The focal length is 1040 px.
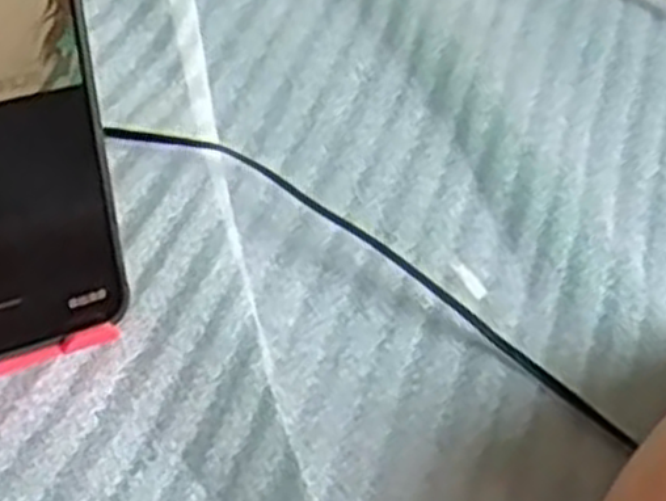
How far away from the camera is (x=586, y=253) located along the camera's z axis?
1.217 ft

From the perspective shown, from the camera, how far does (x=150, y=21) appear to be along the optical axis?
409mm

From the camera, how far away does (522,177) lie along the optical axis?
0.39 metres

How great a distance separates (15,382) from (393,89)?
0.626ft

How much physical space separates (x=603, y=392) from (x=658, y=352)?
2.8 centimetres

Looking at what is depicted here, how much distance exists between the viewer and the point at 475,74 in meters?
0.42

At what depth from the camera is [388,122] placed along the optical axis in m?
0.40

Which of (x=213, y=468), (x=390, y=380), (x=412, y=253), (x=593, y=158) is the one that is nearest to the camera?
(x=213, y=468)

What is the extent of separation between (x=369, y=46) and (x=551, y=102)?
77mm

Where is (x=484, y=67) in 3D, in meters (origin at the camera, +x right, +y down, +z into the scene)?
(0.060, -0.073, 0.421)

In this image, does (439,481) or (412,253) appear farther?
(412,253)

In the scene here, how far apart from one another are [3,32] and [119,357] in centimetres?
10.8

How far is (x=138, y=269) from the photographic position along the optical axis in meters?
0.33

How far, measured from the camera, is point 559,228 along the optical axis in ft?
1.23

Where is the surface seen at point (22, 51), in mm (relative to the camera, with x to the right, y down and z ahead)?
(-76, -49, 253)

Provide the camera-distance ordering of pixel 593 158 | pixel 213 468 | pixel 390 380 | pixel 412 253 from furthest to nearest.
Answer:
pixel 593 158 → pixel 412 253 → pixel 390 380 → pixel 213 468

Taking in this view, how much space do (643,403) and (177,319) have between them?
15.1 cm

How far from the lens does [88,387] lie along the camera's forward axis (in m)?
0.31

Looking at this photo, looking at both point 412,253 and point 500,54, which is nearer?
point 412,253

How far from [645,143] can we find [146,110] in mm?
199

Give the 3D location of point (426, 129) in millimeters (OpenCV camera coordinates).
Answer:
(36, -47, 403)

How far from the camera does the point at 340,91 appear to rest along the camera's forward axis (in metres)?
0.41
